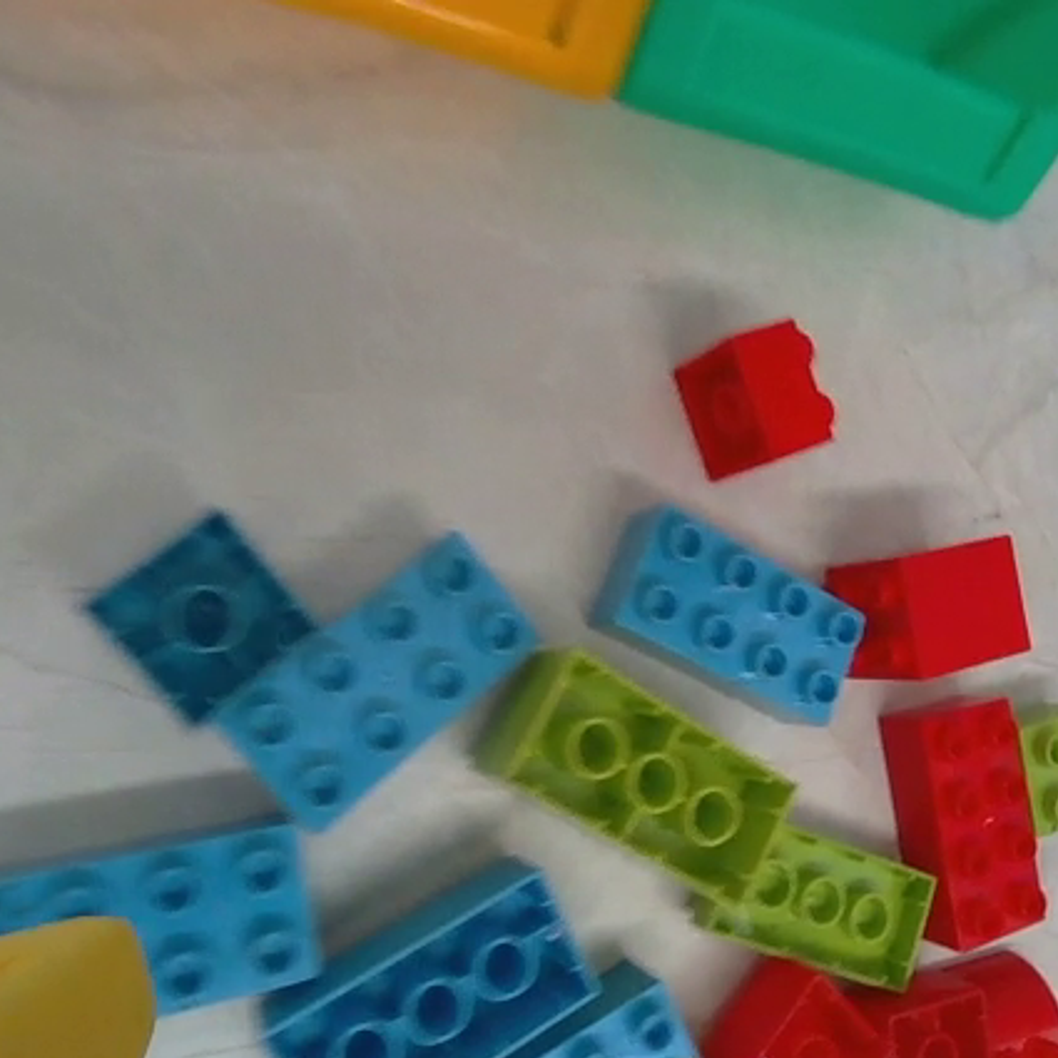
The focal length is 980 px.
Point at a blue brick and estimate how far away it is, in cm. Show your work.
Pixel: (698, 598)
Opposite edges: (615, 556), (846, 672)
Span in pixels = sqrt((846 - 615)^2 + (672 - 556)^2) = 258 px
Physical span: about 6.6 cm
Depth = focal length * physical span / span in pixels = 980 * 6.6 / 258 = 25.1 cm
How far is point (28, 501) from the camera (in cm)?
19.6
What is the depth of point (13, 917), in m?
0.174
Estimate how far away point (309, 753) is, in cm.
19.6
